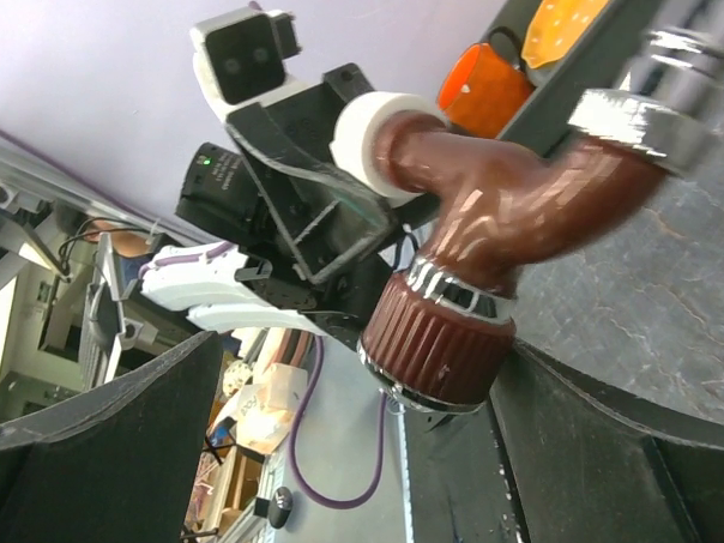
Please report the distance between the lens and the cluttered bench located at [255, 405]. I need it in mm. 806 mm.
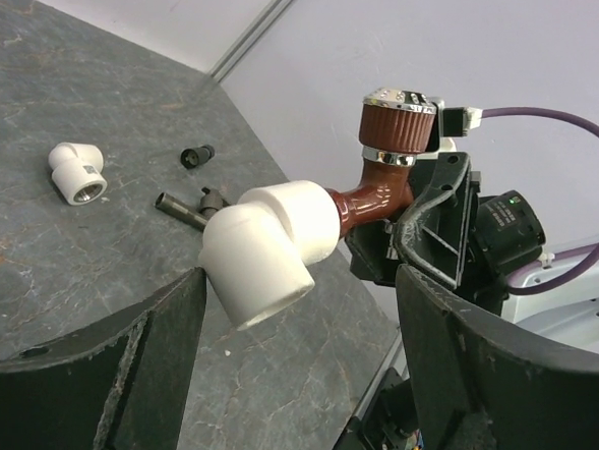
Please report the distance between the lens and the dark grey faucet located at [183, 207]. I need it in mm. 479 mm.
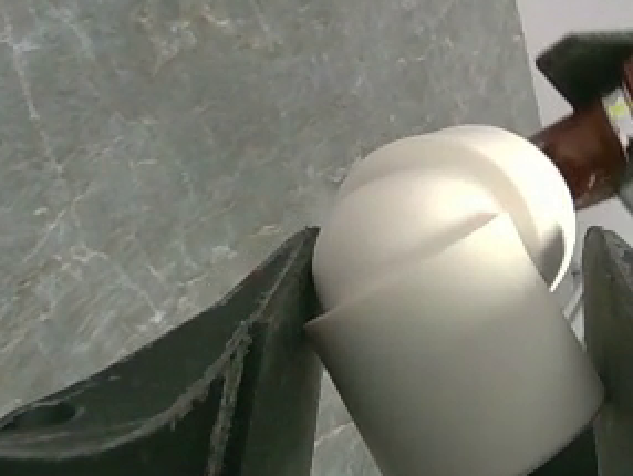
Please report the distance between the lens and the counter located at [14, 98]. I need it in mm. 262 mm.
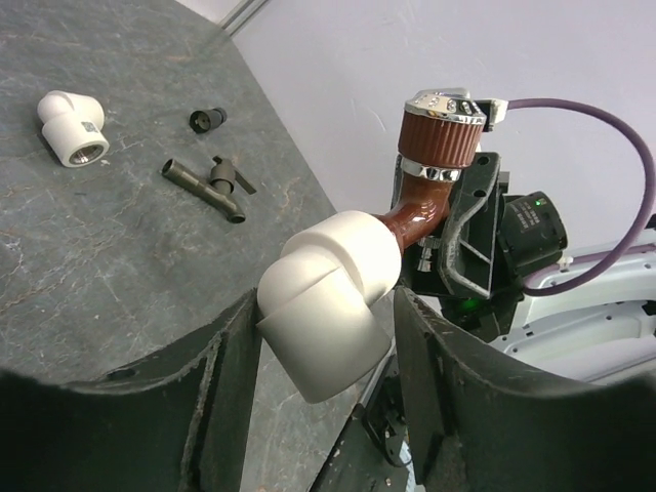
Please report the distance between the lens and pixel [151, 267]. I need it in mm. 343 mm.
